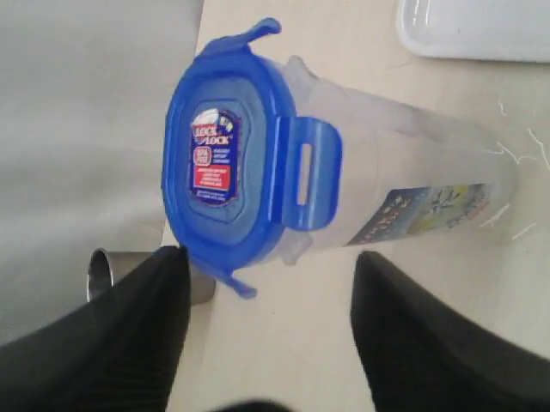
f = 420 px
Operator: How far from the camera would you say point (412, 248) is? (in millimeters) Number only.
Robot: 295
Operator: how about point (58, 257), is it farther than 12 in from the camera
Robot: yep
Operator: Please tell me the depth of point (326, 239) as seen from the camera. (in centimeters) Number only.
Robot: 16.8
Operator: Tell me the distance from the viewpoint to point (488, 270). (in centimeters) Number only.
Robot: 25.3
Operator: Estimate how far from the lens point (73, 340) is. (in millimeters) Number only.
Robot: 74
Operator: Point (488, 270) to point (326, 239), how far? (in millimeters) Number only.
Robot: 139
